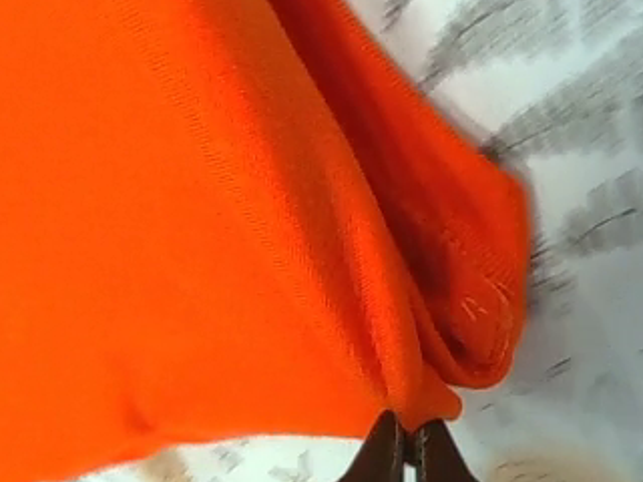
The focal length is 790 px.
Looking at this photo, would you say point 95,97 is nearer to the camera than point 563,37?
no

Looking at this photo, would you say point 481,474 is nearer to the camera than point 236,450?
yes

Estimate the camera's range to point 242,418. [centimetres]
Estimated at 19.6 cm.

Tell me the distance between the camera and point 57,298. [centimetres]
Depth: 21.9 cm.

